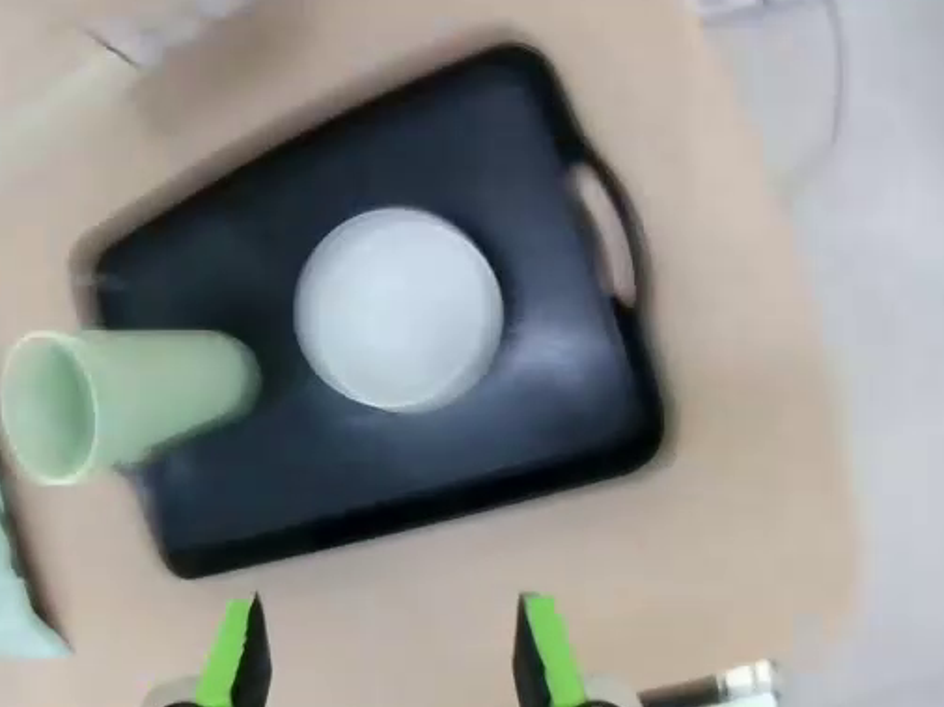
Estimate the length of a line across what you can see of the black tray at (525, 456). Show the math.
Real span: about 28.1 cm
Edges: (324, 123), (428, 524)
Span in the image = sqrt((428 - 324)^2 + (524 - 123)^2) = 414 px
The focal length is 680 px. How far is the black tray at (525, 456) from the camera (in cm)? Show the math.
Distance from the camera = focal length * real span / span in the image = 680 * 28.1 / 414 = 46.2 cm
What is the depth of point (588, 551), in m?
0.421
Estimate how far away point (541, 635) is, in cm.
12.6
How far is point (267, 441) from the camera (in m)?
0.486
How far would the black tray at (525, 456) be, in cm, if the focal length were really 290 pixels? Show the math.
Distance from the camera = focal length * real span / span in the image = 290 * 28.1 / 414 = 19.7 cm
